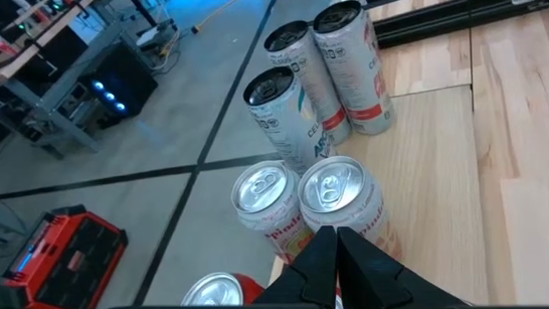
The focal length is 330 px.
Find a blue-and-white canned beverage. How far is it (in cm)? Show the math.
Position in the image: (280, 107)
Endpoints: (266, 133), (310, 106)
Span in pixels = sqrt((310 - 266)^2 + (133 - 106)^2) = 52 px
Real span ≈ 5.0 cm
Depth = focal length * real span / span in pixels = 330 * 5.0 / 52 = 31.7 cm
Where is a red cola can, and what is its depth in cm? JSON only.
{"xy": [224, 288], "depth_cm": 23.4}
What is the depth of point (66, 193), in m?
2.701
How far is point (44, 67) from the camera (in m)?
2.757
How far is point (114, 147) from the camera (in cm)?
287.3
